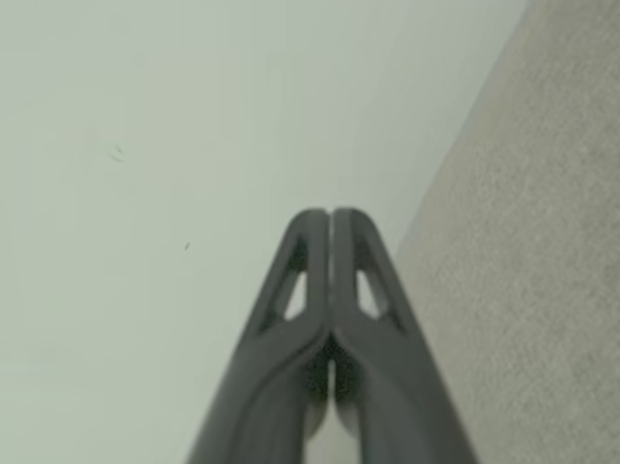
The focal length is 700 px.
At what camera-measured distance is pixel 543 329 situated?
0.28 m

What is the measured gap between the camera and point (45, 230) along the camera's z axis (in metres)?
0.75

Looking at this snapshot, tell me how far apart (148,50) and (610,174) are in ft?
1.52

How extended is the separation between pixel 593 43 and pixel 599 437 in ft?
0.54

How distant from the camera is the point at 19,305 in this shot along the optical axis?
82.8 cm

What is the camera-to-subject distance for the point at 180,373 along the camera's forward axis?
35.08 inches

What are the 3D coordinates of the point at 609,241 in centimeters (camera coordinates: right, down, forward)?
(10.7, 0.3, 24.6)

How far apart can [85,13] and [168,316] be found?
1.217 ft

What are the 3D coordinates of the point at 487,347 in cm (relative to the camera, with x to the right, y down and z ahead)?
(8.2, 5.3, 32.1)

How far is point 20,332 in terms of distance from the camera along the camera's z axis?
0.86 m

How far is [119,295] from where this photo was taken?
0.81 metres

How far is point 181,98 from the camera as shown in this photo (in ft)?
2.11

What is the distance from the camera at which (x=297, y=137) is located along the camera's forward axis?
26.03 inches

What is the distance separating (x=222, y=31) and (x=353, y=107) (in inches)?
5.41

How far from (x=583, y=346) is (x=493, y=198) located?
0.401 feet

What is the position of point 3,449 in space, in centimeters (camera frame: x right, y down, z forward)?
(-43.5, 30.7, 100.3)

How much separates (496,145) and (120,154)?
42.8 centimetres

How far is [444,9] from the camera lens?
22.64 inches
